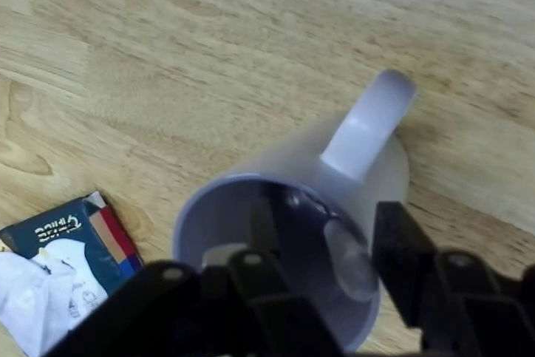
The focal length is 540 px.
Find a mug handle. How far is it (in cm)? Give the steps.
Location: (371, 120)
Opposite edges: (339, 171), (401, 73)
Size in pixels = sqrt((401 - 339)**2 + (171 - 73)**2) = 116 px
Actual size ~ 4.3 cm
Distance = focal length * actual size / size in pixels = 540 * 4.3 / 116 = 20.0 cm
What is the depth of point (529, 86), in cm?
26.0
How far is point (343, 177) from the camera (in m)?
0.20
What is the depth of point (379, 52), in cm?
28.5
